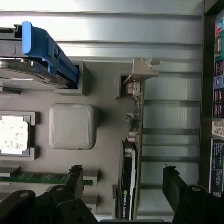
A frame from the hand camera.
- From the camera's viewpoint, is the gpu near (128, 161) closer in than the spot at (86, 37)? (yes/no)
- yes
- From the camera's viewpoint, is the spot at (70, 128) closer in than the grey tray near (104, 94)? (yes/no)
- yes
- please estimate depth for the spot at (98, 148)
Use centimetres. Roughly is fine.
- 25 cm
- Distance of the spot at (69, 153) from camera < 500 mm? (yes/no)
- yes
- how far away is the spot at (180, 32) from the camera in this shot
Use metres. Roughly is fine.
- 0.25 m
